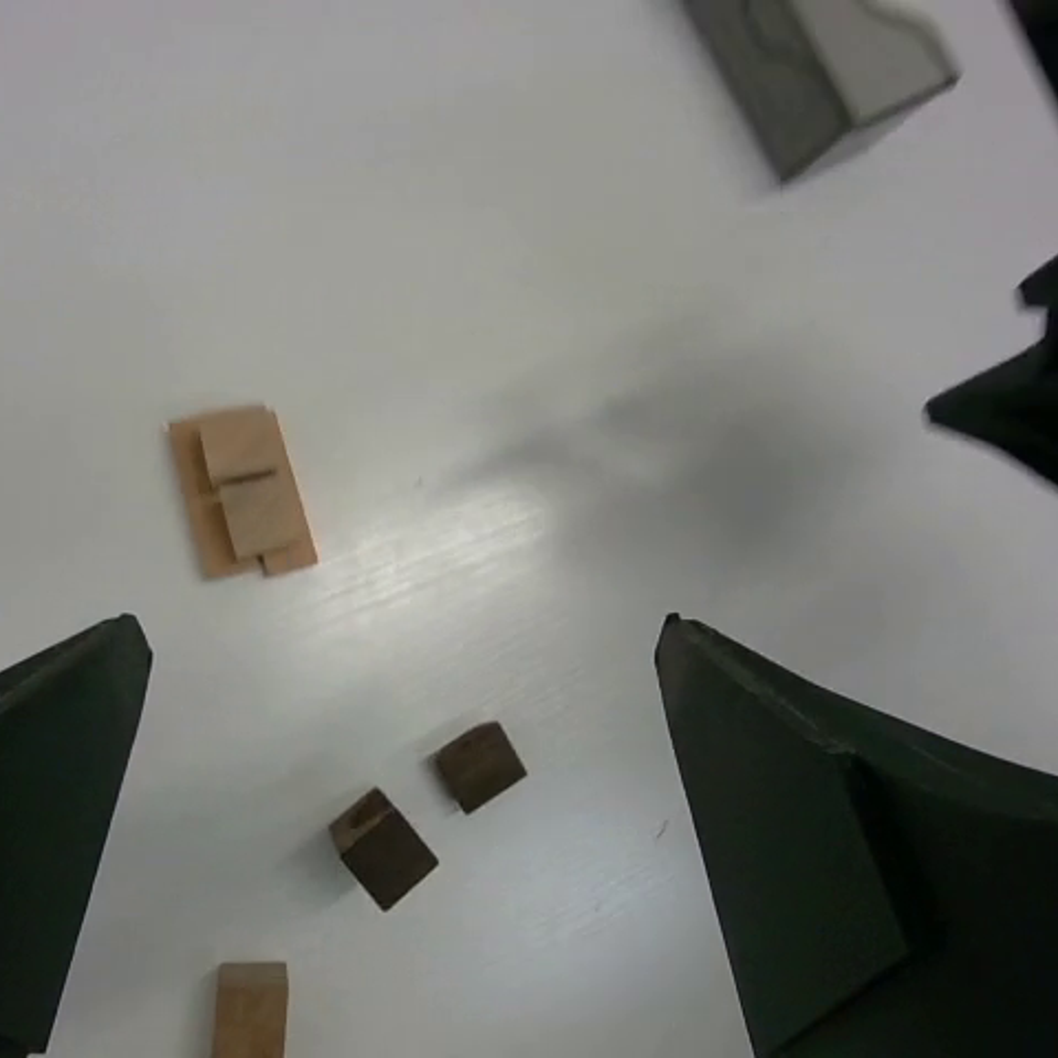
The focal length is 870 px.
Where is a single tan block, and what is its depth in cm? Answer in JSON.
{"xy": [250, 1015], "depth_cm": 36.5}
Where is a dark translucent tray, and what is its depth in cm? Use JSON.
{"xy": [814, 78], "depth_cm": 49.3}
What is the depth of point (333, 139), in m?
0.464
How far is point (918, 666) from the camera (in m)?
0.489
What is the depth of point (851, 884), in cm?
8.2
